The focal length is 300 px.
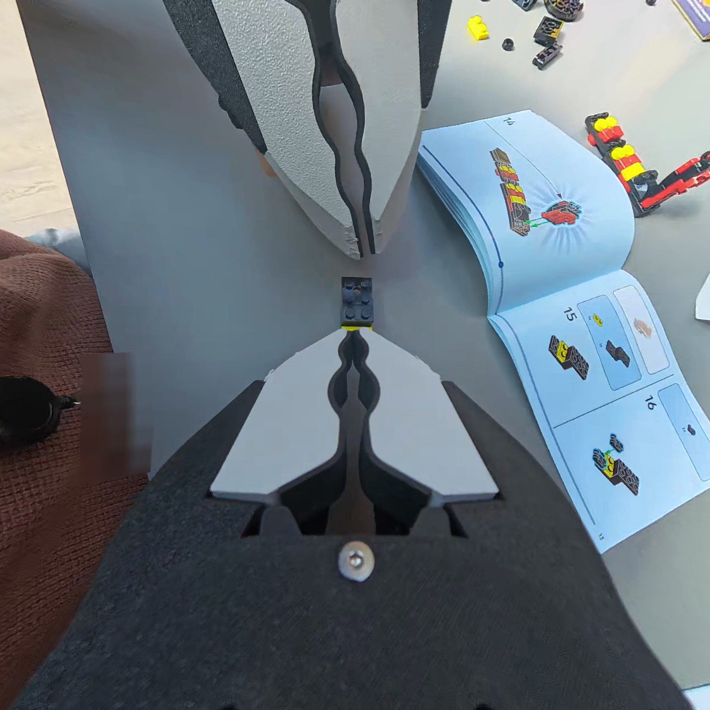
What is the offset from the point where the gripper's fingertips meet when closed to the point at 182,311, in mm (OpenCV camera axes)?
(-87, -12, 8)

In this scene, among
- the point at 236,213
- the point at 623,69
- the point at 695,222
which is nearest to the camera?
the point at 236,213

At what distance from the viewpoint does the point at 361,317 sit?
152 millimetres

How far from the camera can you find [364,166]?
120mm

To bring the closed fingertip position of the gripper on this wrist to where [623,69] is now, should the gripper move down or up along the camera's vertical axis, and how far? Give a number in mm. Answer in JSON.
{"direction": "up", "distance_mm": 213}

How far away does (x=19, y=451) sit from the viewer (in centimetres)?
12.0

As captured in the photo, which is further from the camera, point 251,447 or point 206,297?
point 206,297

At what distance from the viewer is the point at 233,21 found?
0.307 feet

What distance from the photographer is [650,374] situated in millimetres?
177

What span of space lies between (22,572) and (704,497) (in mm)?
335

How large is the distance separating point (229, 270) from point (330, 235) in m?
0.062

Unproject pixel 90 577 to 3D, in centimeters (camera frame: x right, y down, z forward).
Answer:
(-12.7, 10.7, 14.3)

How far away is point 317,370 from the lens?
0.099 meters

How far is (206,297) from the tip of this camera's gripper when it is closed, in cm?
8.0

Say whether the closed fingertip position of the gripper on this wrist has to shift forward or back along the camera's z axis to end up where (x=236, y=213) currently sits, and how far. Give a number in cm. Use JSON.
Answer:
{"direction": "forward", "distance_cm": 2.3}

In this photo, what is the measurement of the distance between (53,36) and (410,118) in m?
0.228

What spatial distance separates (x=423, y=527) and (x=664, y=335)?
0.722 ft

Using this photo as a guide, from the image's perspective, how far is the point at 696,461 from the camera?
170 mm

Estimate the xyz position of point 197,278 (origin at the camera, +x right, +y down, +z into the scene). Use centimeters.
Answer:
(-8.3, -4.0, 15.6)

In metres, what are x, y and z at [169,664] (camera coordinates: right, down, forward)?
(-0.024, 0.040, 0.039)

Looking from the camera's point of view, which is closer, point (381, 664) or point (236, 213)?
point (381, 664)

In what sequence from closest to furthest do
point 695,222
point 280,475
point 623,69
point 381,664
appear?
point 381,664 < point 280,475 < point 695,222 < point 623,69

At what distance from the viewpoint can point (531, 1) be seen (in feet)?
0.750

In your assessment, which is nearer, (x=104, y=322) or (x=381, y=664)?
(x=381, y=664)

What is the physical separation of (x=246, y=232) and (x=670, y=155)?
0.308 metres

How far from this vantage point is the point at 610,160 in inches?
8.11

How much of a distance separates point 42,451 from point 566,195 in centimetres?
28.9
